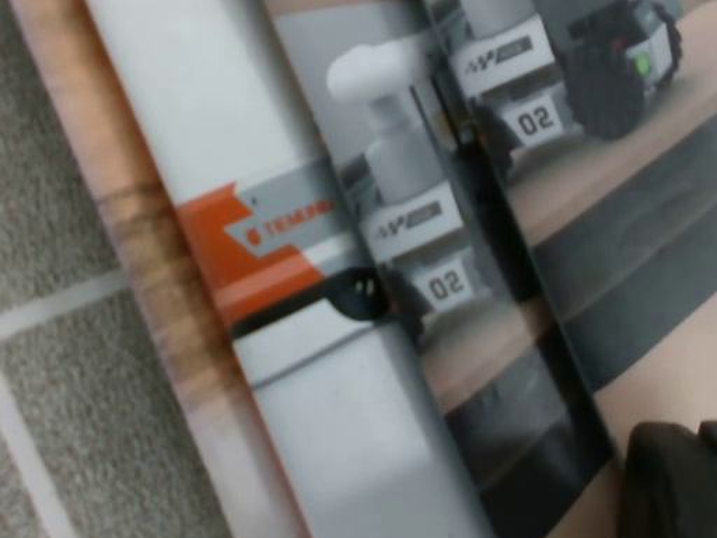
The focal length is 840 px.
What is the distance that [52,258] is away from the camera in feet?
0.339

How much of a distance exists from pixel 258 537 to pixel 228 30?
0.063 metres

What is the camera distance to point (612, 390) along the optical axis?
12.7 centimetres

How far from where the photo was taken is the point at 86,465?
0.104 meters

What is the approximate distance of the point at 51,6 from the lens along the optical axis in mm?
97

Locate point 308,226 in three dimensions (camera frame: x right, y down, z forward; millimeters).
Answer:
(-6, -6, 109)

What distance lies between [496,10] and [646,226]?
1.56 inches

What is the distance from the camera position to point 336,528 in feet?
0.351

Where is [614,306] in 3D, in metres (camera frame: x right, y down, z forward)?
(0.038, 0.006, 0.128)

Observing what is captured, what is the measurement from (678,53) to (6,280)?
4.01 inches

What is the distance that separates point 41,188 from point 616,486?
9.1 centimetres

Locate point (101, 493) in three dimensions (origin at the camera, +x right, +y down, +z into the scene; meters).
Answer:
(-0.032, 0.028, 0.105)

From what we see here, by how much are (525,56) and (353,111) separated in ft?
0.094

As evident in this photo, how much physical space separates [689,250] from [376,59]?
2.32 inches

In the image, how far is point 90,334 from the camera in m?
0.105

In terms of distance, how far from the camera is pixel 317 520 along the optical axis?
0.106 m

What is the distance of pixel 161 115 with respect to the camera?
0.100 meters

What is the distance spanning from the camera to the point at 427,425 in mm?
114
